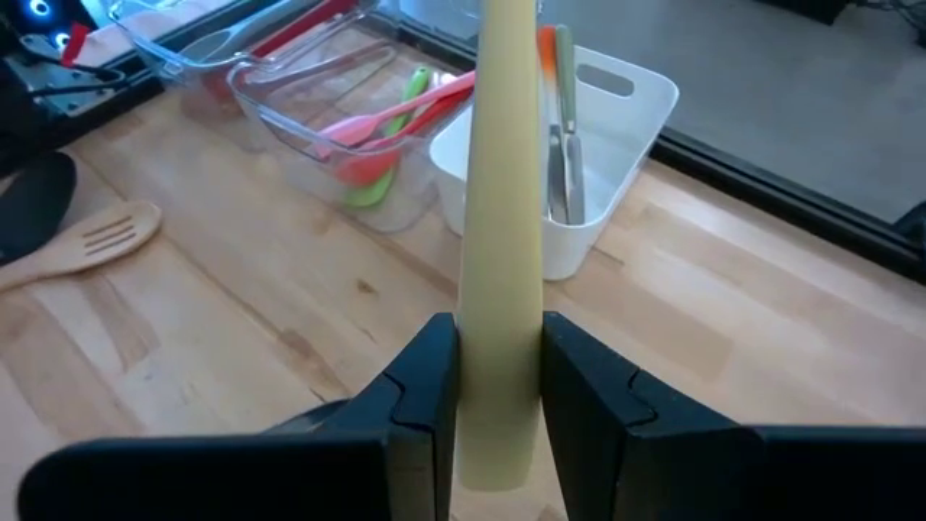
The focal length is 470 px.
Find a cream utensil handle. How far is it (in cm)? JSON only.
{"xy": [499, 319], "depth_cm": 9.8}
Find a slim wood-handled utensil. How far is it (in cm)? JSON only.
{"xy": [107, 236], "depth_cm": 40.4}
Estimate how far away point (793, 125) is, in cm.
178.0
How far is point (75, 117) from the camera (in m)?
0.479
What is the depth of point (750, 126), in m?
1.779
